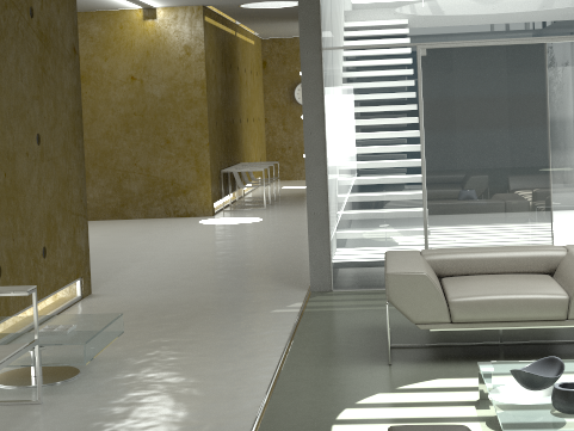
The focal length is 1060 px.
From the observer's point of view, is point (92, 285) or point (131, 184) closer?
point (92, 285)

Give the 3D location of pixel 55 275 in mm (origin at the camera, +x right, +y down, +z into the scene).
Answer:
(-1894, 484, 8722)

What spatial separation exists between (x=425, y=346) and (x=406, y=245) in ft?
7.51

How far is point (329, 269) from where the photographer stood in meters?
9.29

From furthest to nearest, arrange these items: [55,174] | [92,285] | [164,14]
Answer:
[164,14]
[92,285]
[55,174]

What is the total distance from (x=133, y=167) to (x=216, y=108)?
1.77 m

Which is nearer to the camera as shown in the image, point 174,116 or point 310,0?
point 310,0

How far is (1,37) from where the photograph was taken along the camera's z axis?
760 centimetres

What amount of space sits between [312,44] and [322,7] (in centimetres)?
33

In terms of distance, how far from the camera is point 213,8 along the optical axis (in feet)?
56.8

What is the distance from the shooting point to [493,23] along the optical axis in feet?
29.4

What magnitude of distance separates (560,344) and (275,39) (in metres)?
18.0

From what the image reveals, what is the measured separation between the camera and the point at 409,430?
10.9 feet

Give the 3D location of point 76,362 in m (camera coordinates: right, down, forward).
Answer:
(-1.22, 0.85, 6.23)

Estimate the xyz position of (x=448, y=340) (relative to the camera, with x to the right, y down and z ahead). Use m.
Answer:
(1.08, 0.84, 7.15)

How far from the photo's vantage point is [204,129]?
16.5 metres

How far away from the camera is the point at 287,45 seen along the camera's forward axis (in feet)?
79.2

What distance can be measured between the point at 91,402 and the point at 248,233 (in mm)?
8092

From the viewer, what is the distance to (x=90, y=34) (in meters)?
16.5

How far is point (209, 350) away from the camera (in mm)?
7198

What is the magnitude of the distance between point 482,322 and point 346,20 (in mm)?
3558

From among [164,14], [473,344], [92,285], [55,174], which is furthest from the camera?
[164,14]

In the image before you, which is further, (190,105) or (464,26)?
(190,105)
